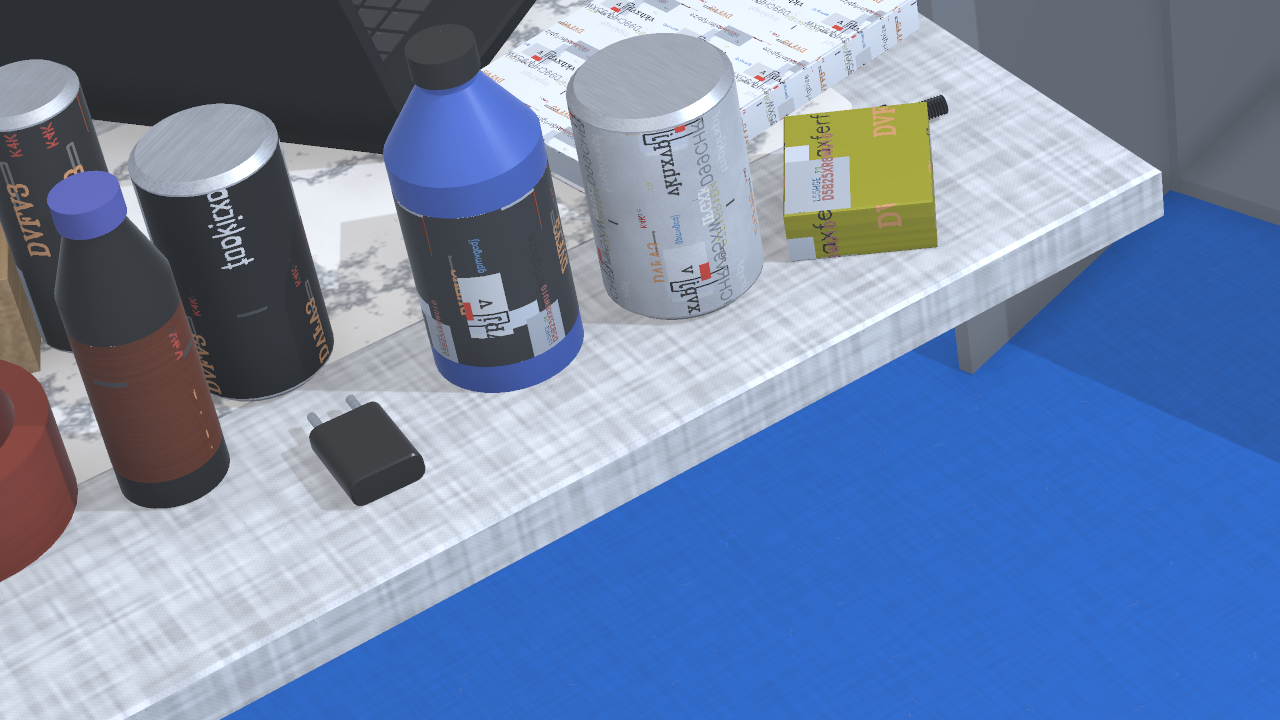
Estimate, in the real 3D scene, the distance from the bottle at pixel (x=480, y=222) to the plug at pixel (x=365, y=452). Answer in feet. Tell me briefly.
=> It's about 0.4 ft.
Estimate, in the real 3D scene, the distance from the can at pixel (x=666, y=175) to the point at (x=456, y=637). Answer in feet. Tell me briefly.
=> It's about 4.0 ft.
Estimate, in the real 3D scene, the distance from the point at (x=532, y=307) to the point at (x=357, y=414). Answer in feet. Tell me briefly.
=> It's about 0.3 ft.
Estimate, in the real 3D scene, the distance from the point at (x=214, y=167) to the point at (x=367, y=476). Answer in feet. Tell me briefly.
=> It's about 0.5 ft.
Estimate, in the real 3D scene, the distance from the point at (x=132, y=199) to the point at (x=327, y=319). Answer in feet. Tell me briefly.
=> It's about 0.6 ft.
